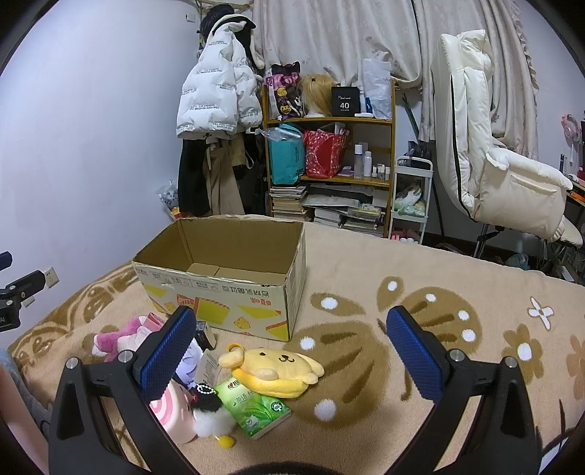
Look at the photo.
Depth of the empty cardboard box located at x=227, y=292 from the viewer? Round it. 25 centimetres.
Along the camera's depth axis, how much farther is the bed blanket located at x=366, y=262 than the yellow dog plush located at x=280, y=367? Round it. 25 centimetres.
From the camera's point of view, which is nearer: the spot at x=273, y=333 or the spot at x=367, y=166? The spot at x=273, y=333.
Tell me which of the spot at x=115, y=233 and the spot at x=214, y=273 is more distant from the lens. The spot at x=115, y=233.
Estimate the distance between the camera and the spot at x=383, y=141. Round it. 114 centimetres.
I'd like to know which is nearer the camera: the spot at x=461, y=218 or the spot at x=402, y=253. The spot at x=402, y=253.
